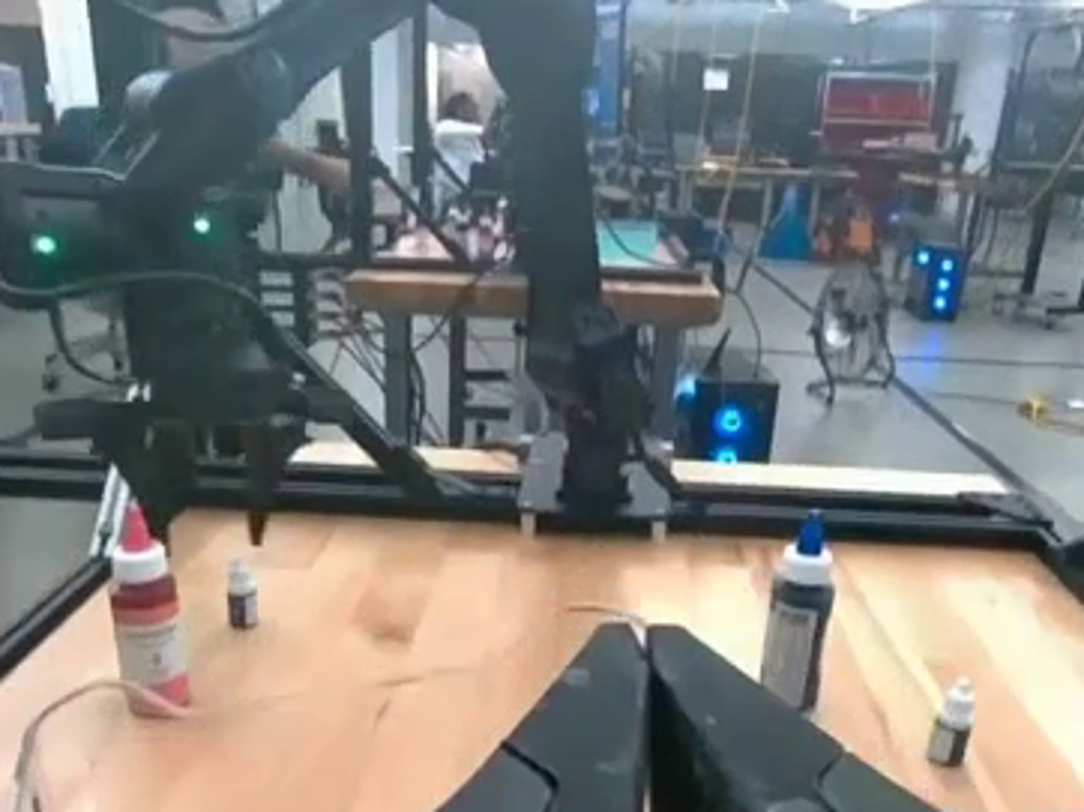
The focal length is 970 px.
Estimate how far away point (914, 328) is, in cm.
522.0
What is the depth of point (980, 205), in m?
4.99
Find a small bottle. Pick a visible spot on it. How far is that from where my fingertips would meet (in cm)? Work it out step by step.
Where the fingertips would meet: pixel (637, 694), depth ≈ 10.9 cm
Small bottle: pixel (142, 597), depth ≈ 50.9 cm
Ahead = object depth − fingertip depth = 50.9 − 10.9 = 40.0 cm
Right of the fingertips ≈ -22.1 cm
Down from the fingertips ≈ 1.8 cm
Straight-line distance = √(ahead² + right² + down²) = √(40.0² + (-22.1)² + 1.8²) = 45.7 cm
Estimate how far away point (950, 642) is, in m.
0.64
